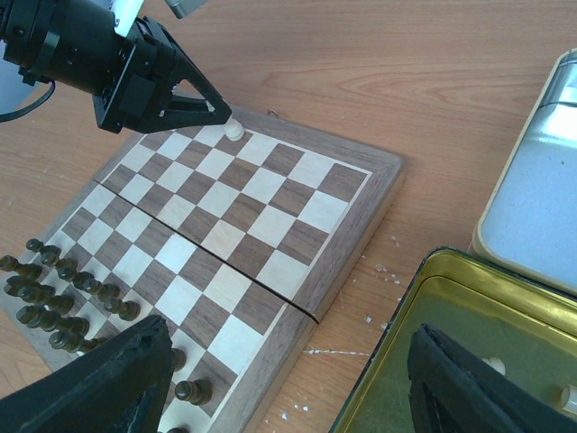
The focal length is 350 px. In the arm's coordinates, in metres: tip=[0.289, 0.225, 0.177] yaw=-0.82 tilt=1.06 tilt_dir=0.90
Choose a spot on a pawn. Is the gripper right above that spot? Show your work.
Pawn: pixel (196, 392)
Spot straight below the gripper: (350, 383)
Gap right in the picture: about -0.098 m
Gap up in the picture: about -0.001 m
Picture right, in the arm's axes = (cos(yaw), sin(yaw)) = (cos(-0.82), sin(-0.82)) = (0.682, -0.731)
Picture up, in the arm's axes = (-sin(yaw), cos(yaw)) = (0.731, 0.682)
Move = gap right * picture right + gap up * picture up = -0.098 * (0.682, -0.731) + (-0.001) * (0.731, 0.682) = (-0.068, 0.071) m
New position = tip + move = (0.289, 0.225) + (-0.068, 0.071) = (0.221, 0.296) m
Distance to move = sqrt((-0.068)^2 + 0.071^2) = 0.098 m
Lined up (within 0.02 m)? 0.098 >= 0.02, so no
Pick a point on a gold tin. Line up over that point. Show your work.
Gold tin: pixel (503, 316)
Spot straight below the gripper: (350, 383)
Gap right in the picture: about 0.095 m
Gap up in the picture: about 0.042 m
Picture right, in the arm's axes = (cos(yaw), sin(yaw)) = (cos(-0.82), sin(-0.82)) = (0.682, -0.731)
Picture up, in the arm's axes = (-sin(yaw), cos(yaw)) = (0.731, 0.682)
Move = gap right * picture right + gap up * picture up = 0.095 * (0.682, -0.731) + 0.042 * (0.731, 0.682) = (0.095, -0.041) m
New position = tip + move = (0.289, 0.225) + (0.095, -0.041) = (0.384, 0.184) m
Distance to move = sqrt(0.095^2 + (-0.041)^2) = 0.103 m
Lined up to begin with (within 0.02 m)? 0.103 >= 0.02, so no
